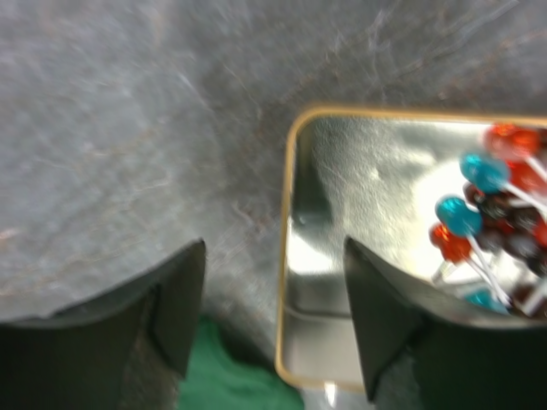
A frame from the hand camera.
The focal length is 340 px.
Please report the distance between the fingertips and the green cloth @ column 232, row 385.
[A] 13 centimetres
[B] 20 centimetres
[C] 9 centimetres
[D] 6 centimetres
C
